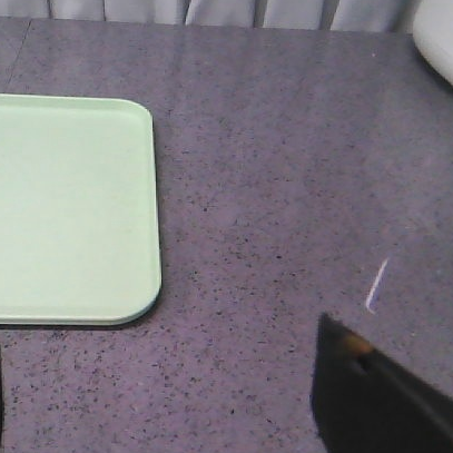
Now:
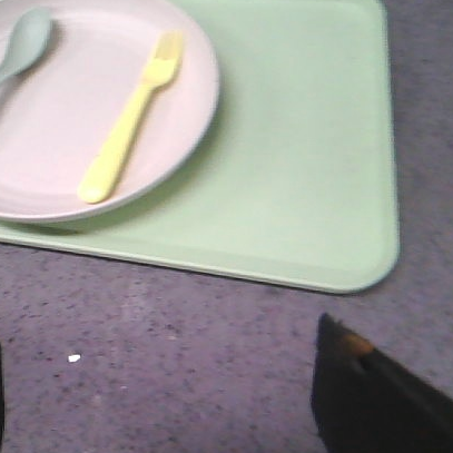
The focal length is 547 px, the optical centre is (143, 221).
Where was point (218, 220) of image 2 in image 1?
[11, 277]
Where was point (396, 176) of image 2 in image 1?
[163, 233]
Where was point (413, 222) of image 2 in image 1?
[176, 265]
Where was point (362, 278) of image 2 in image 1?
[133, 309]
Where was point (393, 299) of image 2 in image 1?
[161, 326]
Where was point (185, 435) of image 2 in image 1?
out of view
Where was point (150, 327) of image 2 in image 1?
out of view
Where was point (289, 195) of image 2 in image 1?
[75, 252]
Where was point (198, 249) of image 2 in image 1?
out of view
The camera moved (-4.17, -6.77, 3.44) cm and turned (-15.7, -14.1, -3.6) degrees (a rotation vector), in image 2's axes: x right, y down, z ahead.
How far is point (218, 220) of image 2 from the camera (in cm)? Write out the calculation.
In image 1: (11, 277)
Lens distortion: small
Without the rotation = (11, 277) rotated by (15.7, 14.1, 3.6) degrees = (150, 122)
Shift in y = 122 - 220 = -98 px
Pixels from centre = 122 - 221 = -99 px
Depth = (focal length * move down - pixels from centre * move ahead) / shift = (547 * (-6.77) - (-99) * 3.44) / (-98) = (-3703.19 - (-340.56)) / (-98) = -3362.63 / (-98) = 34.3 cm
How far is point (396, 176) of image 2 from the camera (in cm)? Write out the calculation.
In image 1: (163, 233)
Lens distortion: small
Without the rotation = (163, 233) rotated by (15.7, 14.1, 3.6) degrees = (310, 83)
Shift in y = 83 - 176 = -93 px
Pixels from centre = 83 - 221 = -138 px
Depth = (focal length * move down - pixels from centre * move ahead) / shift = (547 * (-6.77) - (-138) * 3.44) / (-93) = (-3703.19 - (-474.72)) / (-93) = -3228.47 / (-93) = 34.7 cm
